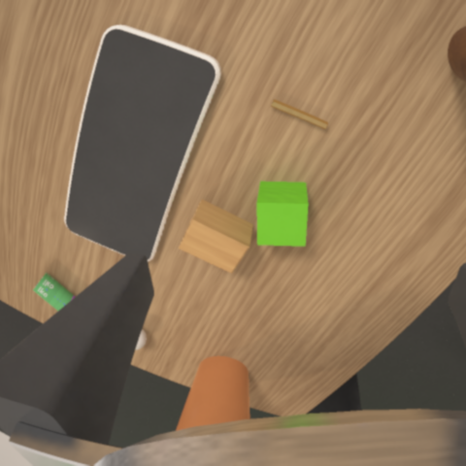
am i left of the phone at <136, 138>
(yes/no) No
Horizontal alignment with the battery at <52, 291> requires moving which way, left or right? Left
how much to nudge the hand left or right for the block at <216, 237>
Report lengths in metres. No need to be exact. Left 0.05 metres
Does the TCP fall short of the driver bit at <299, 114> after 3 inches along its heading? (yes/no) Yes
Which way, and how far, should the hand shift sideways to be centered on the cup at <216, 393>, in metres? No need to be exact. Left 0.06 metres
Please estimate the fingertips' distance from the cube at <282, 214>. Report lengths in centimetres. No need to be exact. 11 centimetres
